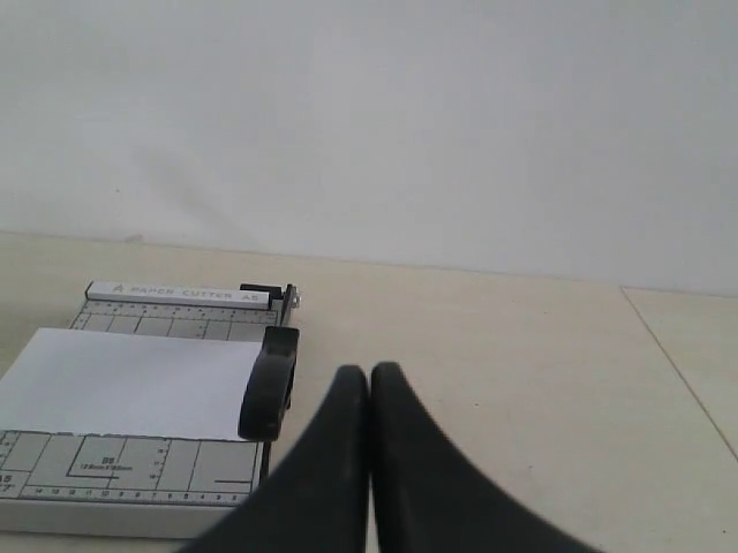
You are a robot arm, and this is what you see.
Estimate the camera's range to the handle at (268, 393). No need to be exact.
Roughly 26 centimetres.
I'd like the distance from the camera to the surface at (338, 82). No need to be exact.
Roughly 59 centimetres.
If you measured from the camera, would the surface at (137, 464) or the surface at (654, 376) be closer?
The surface at (137, 464).
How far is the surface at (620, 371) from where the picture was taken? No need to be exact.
Roughly 59 centimetres.
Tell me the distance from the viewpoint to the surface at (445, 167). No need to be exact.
Roughly 65 centimetres.
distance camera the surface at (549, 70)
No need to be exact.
Roughly 59 centimetres.
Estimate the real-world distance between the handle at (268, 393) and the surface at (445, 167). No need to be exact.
Roughly 44 centimetres.
